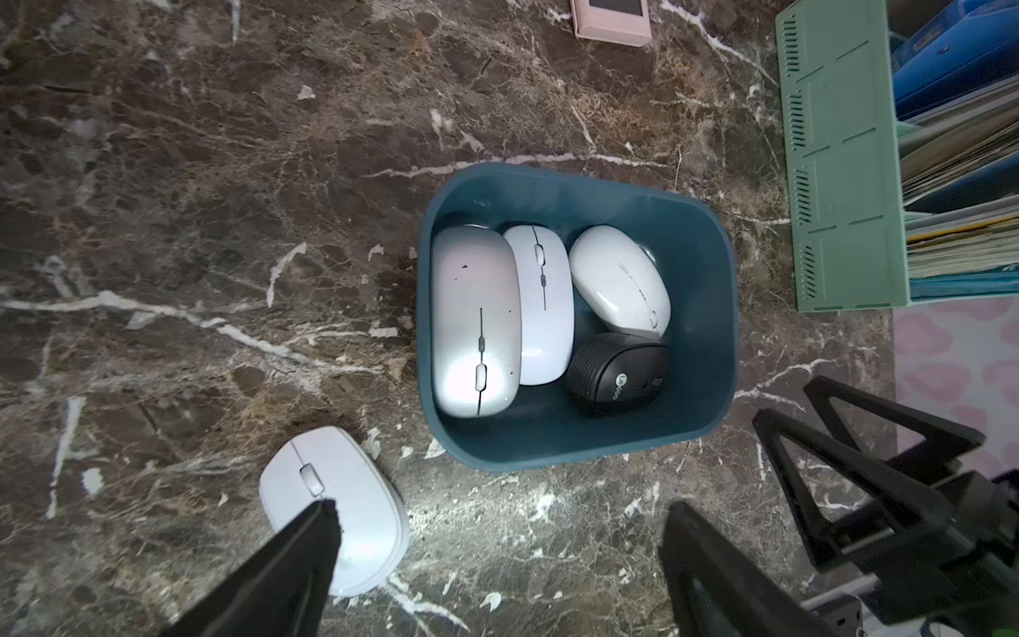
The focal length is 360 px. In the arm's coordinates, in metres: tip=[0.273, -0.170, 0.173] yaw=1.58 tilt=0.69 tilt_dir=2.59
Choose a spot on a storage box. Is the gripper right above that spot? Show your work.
Storage box: at (702, 309)
Where the gripper would land: (402, 421)
Error right in the image: about 0.233 m
Error up in the image: about 0.075 m
Image right, in the arm's axes = (cos(yaw), sin(yaw)) = (cos(1.58), sin(1.58)) = (-0.009, 1.000)
Image up, in the arm's axes = (-sin(yaw), cos(yaw)) = (-1.000, -0.009)
Move = error right * image right + error up * image up = 0.233 * (-0.009, 1.000) + 0.075 * (-1.000, -0.009) = (-0.077, 0.232) m
Target = tip + move = (0.273, -0.170) + (-0.077, 0.232) = (0.196, 0.062) m
Distance to move = sqrt((-0.077)^2 + 0.232^2) = 0.244 m
Lined up (within 0.02 m)? 0.244 >= 0.02, so no
